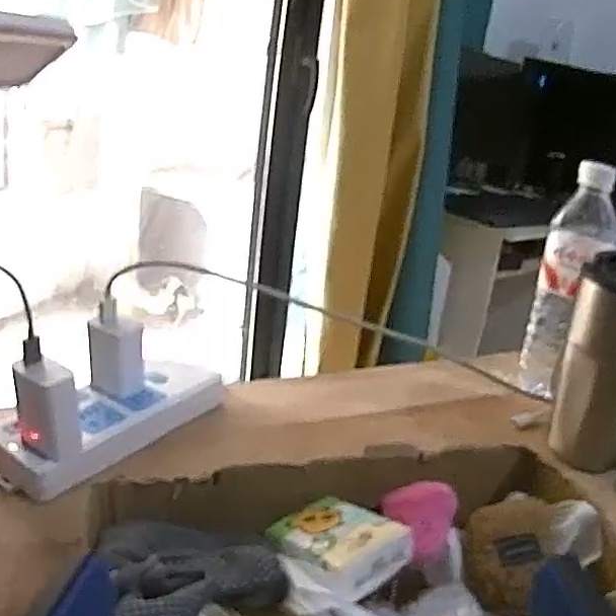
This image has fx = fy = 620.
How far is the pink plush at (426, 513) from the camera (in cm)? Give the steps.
Physical size ≈ 3.7 cm
Opposite edges: (407, 485), (446, 543)
Apparent size = √((446 − 407)² + (543 − 485)²) = 70 px
Distance from the camera = focal length × physical size / apparent size = 620 × 3.7 / 70 = 32.8 cm
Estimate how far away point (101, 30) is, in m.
1.371
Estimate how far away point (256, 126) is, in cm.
123.8
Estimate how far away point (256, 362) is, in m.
1.485
